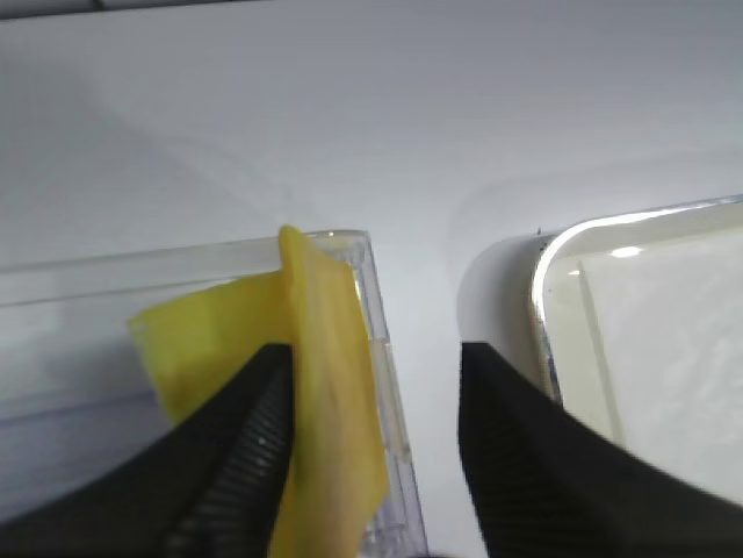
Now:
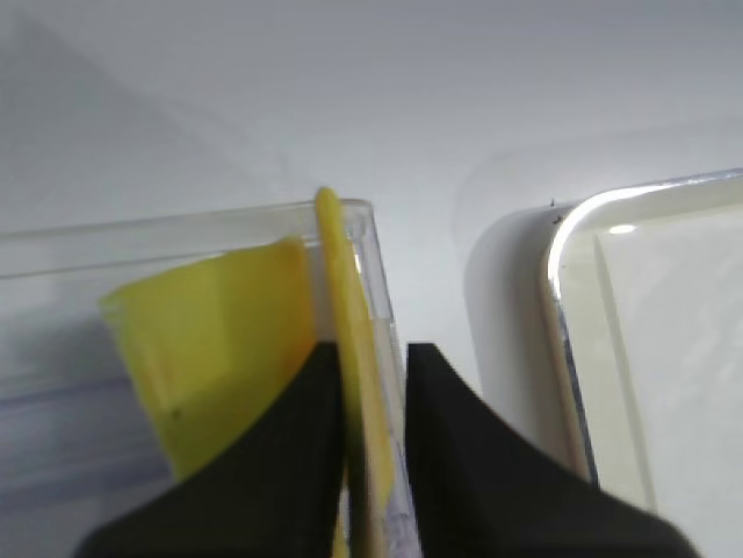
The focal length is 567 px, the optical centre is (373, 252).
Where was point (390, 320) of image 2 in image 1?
[386, 340]
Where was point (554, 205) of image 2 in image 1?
[541, 233]
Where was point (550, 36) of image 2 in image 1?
[535, 78]
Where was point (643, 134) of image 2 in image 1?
[624, 166]
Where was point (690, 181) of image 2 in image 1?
[664, 211]
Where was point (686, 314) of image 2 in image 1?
[668, 334]
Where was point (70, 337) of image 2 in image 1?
[98, 356]
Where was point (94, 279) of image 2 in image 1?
[120, 304]
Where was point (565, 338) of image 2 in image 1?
[549, 357]
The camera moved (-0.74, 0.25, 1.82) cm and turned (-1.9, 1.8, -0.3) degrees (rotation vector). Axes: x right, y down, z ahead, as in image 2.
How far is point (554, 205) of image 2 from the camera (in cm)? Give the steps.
In image 1: (541, 233)
Lens distortion: small
With the camera's turn undone = (541, 233) rotated by (1.9, -1.8, 0.3) degrees = (522, 215)
Shift in x = 522 - 554 = -32 px
Pixels from centre = 522 - 373 = 149 px
Depth = (focal length × move right - pixels from centre × move ahead) / shift = (567 × (-0.74) - 149 × 1.82) / (-32) = (-419.58 - 271.18) / (-32) = -690.76 / (-32) = 21.6 cm
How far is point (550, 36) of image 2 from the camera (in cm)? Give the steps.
In image 1: (535, 78)
Lens distortion: small
With the camera's turn undone = (535, 78) rotated by (1.9, -1.8, 0.3) degrees = (518, 60)
Shift in x = 518 - 550 = -32 px
Pixels from centre = 518 - 373 = 145 px
Depth = (focal length × move right - pixels from centre × move ahead) / shift = (567 × (-0.74) - 145 × 1.82) / (-32) = (-419.58 - 263.9) / (-32) = -683.48 / (-32) = 21.4 cm
